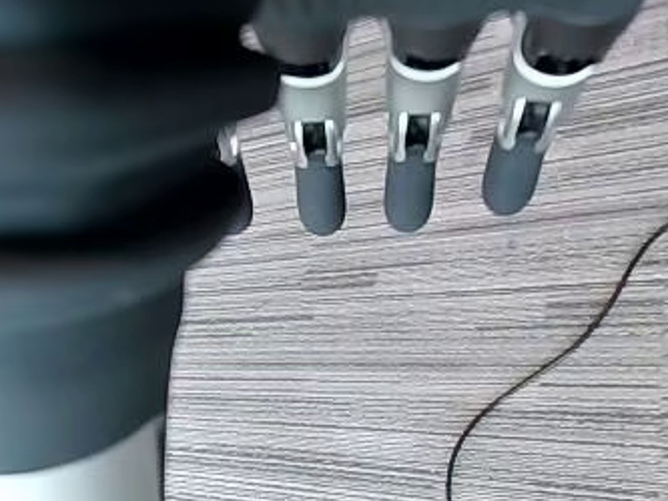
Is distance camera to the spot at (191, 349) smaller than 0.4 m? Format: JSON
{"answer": false}
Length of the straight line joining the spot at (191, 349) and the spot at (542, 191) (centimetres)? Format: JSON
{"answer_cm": 51.8}
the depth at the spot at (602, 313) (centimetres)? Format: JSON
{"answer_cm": 67.5}
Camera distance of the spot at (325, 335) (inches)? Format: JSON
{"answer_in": 32.3}
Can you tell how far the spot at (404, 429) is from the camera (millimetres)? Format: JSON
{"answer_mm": 708}
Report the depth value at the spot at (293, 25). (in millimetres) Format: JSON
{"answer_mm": 68}
